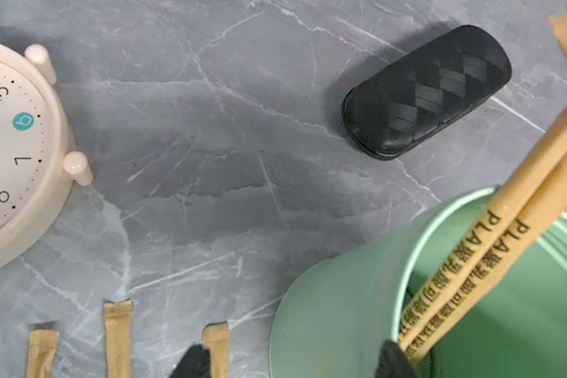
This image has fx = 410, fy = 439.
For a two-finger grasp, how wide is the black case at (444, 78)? around 0.058 metres
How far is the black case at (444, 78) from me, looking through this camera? around 0.311 metres
